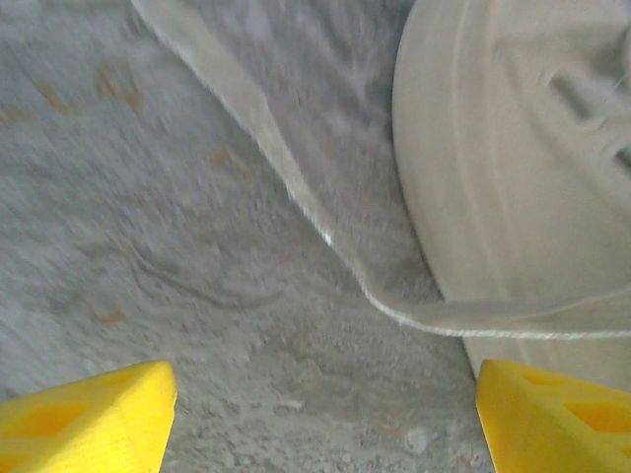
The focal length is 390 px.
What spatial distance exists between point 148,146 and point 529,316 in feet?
0.434

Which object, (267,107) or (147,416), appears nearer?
(147,416)

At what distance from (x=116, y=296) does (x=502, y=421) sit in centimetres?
11.1

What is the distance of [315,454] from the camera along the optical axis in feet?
0.447

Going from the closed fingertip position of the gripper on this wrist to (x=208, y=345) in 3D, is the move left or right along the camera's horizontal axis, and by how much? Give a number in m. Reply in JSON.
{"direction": "left", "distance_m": 0.038}

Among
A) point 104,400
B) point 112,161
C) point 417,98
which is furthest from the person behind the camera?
point 417,98

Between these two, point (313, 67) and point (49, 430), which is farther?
point (313, 67)

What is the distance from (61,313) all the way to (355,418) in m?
0.104

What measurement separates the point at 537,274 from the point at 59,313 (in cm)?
14.8

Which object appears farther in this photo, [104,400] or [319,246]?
[319,246]

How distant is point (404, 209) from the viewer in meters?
0.158

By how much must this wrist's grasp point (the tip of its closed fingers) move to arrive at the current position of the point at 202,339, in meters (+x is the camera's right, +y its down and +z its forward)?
(-0.040, -0.001, 0.034)

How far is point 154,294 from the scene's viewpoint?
12.4cm

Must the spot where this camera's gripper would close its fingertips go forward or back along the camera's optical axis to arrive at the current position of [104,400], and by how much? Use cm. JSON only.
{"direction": "back", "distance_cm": 2.2}

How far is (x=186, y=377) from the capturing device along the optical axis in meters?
0.125

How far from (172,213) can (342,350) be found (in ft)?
0.254

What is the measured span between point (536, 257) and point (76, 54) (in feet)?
0.529

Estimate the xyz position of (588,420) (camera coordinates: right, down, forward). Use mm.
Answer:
(49, 34, 70)

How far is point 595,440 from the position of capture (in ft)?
0.188

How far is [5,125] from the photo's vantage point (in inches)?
4.52

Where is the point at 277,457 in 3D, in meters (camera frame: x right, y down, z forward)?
(-0.015, 0.076, 0.132)

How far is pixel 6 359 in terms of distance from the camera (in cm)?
10.9

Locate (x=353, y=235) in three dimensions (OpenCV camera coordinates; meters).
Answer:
(0.013, -0.001, 0.149)

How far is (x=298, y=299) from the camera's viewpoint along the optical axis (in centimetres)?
14.0

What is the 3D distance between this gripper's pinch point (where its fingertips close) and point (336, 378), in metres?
0.052

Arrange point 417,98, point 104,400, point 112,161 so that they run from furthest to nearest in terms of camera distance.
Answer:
point 417,98, point 112,161, point 104,400

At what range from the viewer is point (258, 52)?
0.472ft
